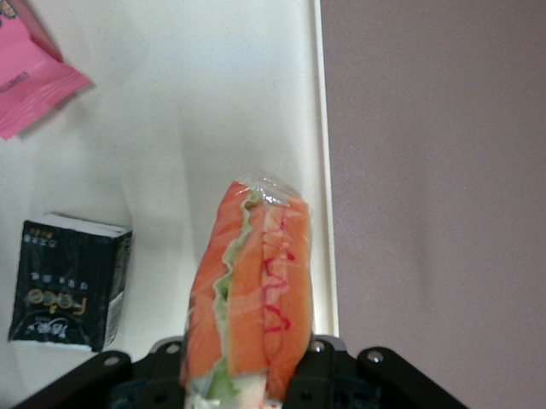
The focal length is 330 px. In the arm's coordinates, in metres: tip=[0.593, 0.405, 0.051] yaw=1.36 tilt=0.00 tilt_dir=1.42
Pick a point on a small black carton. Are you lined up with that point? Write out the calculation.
Small black carton: pixel (69, 285)
Spot straight below the gripper: (261, 276)
Offset right in the picture ≈ -0.105 m
Offset up in the picture ≈ 0.008 m, ignoring height (the point only appears below the landing spot because of the viewpoint)
Picture right, in the arm's axes = (cos(yaw), sin(yaw)) = (cos(1.36), sin(1.36)) = (0.209, 0.978)
Picture up, in the arm's axes = (-sin(yaw), cos(yaw)) = (-0.978, 0.209)
Move = offset right × picture right + offset up × picture up = -0.105 × (0.209, 0.978) + 0.008 × (-0.978, 0.209) = (-0.030, -0.101) m
Target = tip + move = (0.593, 0.405) + (-0.030, -0.101) = (0.563, 0.304) m
Distance to move = √((-0.030)² + (-0.101)²) = 0.105 m
Lined up (within 0.02 m)? 0.105 ≥ 0.02, so no
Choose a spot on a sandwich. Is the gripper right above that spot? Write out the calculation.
Sandwich: pixel (252, 294)
Spot straight below the gripper: (261, 276)
Offset right in the picture ≈ 0.002 m
Offset up in the picture ≈ 0.028 m, ignoring height (the point only appears below the landing spot because of the viewpoint)
Picture right, in the arm's axes = (cos(yaw), sin(yaw)) = (cos(1.36), sin(1.36)) = (0.209, 0.978)
Picture up, in the arm's axes = (-sin(yaw), cos(yaw)) = (-0.978, 0.209)
Move = offset right × picture right + offset up × picture up = 0.002 × (0.209, 0.978) + 0.028 × (-0.978, 0.209) = (-0.027, 0.008) m
Target = tip + move = (0.593, 0.405) + (-0.027, 0.008) = (0.566, 0.413) m
Distance to move = √((-0.027)² + 0.008²) = 0.028 m
Lined up (within 0.02 m)? 0.028 ≥ 0.02, so no
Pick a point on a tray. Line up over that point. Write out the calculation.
Tray: pixel (214, 102)
Spot straight below the gripper: (261, 276)
Offset right in the picture ≈ -0.025 m
Offset up in the picture ≈ 0.109 m
Picture right, in the arm's axes = (cos(yaw), sin(yaw)) = (cos(1.36), sin(1.36)) = (0.209, 0.978)
Picture up, in the arm's axes = (-sin(yaw), cos(yaw)) = (-0.978, 0.209)
Move = offset right × picture right + offset up × picture up = -0.025 × (0.209, 0.978) + 0.109 × (-0.978, 0.209) = (-0.112, -0.002) m
Target = tip + move = (0.593, 0.405) + (-0.112, -0.002) = (0.481, 0.403) m
Distance to move = √((-0.112)² + (-0.002)²) = 0.112 m
Already lined up (within 0.02 m)? 0.112 ≥ 0.02, so no
